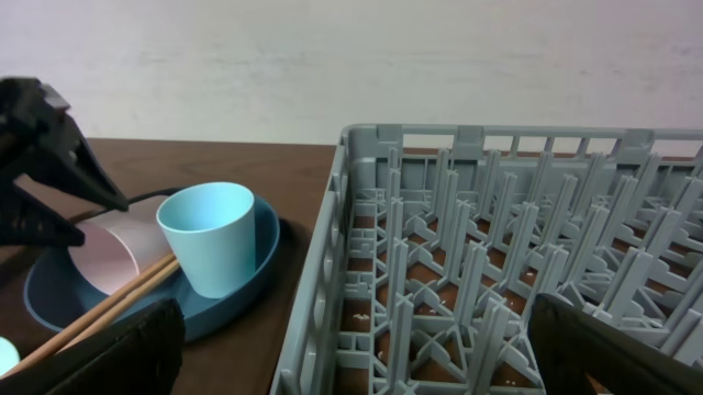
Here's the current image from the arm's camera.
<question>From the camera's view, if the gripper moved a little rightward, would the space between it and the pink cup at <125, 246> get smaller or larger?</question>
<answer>larger</answer>
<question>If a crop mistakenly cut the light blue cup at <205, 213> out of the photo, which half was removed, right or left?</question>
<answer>left</answer>
